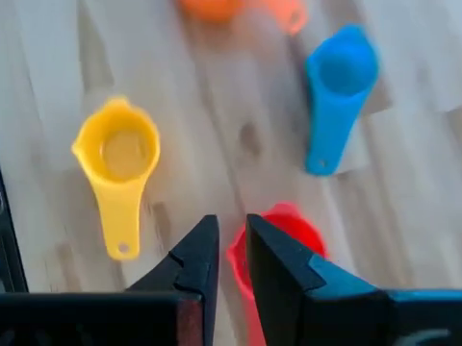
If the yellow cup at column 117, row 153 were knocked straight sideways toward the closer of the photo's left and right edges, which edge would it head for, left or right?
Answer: left
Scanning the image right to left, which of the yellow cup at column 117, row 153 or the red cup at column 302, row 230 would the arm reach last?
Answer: the yellow cup
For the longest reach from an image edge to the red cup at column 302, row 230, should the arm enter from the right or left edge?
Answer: left
